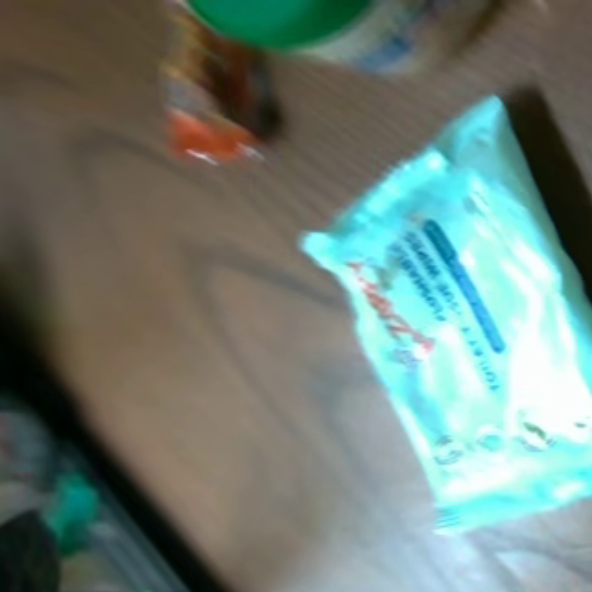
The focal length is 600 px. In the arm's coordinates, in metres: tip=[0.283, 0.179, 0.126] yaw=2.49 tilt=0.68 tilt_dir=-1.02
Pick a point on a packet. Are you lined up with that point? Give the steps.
Packet: pixel (535, 434)
Going straight down, the gripper lands at: (557, 386)
Error right in the picture: about -0.007 m
Error up in the picture: about -0.018 m
Picture right, in the arm's axes = (cos(yaw), sin(yaw)) = (cos(2.49), sin(2.49)) = (-0.795, 0.606)
Picture up, in the arm's axes = (-sin(yaw), cos(yaw)) = (-0.606, -0.795)
Move = error right * picture right + error up * picture up = -0.007 * (-0.795, 0.606) + (-0.018) * (-0.606, -0.795) = (0.016, 0.010) m
Goal = tip + move = (0.283, 0.179) + (0.016, 0.010) = (0.299, 0.189) m
Distance to move = sqrt(0.016^2 + 0.010^2) = 0.019 m
Lined up (within 0.02 m)? 0.019 < 0.02, so yes
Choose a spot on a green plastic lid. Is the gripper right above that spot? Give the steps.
Green plastic lid: pixel (260, 30)
Going straight down, the gripper lands at: (557, 386)
Error right in the picture: about -0.069 m
Error up in the picture: about 0.100 m
Picture right, in the arm's axes = (cos(yaw), sin(yaw)) = (cos(2.49), sin(2.49)) = (-0.795, 0.606)
Picture up, in the arm's axes = (-sin(yaw), cos(yaw)) = (-0.606, -0.795)
Move = error right * picture right + error up * picture up = -0.069 * (-0.795, 0.606) + 0.100 * (-0.606, -0.795) = (-0.006, -0.121) m
Goal = tip + move = (0.283, 0.179) + (-0.006, -0.121) = (0.277, 0.058) m
Distance to move = sqrt((-0.006)^2 + (-0.121)^2) = 0.121 m
Lined up (within 0.02 m)? 0.121 >= 0.02, so no
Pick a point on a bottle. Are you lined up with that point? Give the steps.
Bottle: pixel (375, 35)
Going straight down, the gripper lands at: (557, 386)
Error right in the picture: about -0.051 m
Error up in the picture: about 0.101 m
Picture right, in the arm's axes = (cos(yaw), sin(yaw)) = (cos(2.49), sin(2.49)) = (-0.795, 0.606)
Picture up, in the arm's axes = (-sin(yaw), cos(yaw)) = (-0.606, -0.795)
Move = error right * picture right + error up * picture up = -0.051 * (-0.795, 0.606) + 0.101 * (-0.606, -0.795) = (-0.021, -0.111) m
Goal = tip + move = (0.283, 0.179) + (-0.021, -0.111) = (0.262, 0.068) m
Distance to move = sqrt((-0.021)^2 + (-0.111)^2) = 0.113 m
Lined up (within 0.02 m)? 0.113 >= 0.02, so no
